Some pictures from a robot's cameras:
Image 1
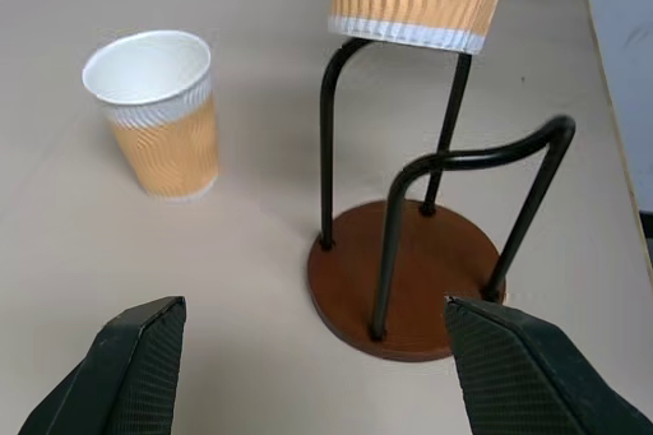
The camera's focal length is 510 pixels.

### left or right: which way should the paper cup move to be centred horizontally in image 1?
right

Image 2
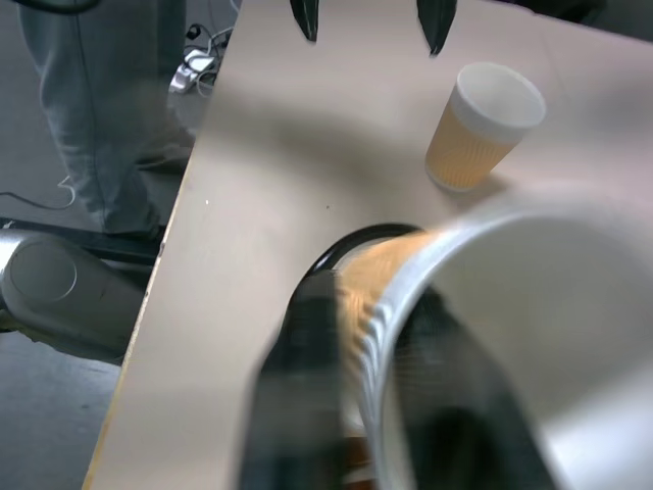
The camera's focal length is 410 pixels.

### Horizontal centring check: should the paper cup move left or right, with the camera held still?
left

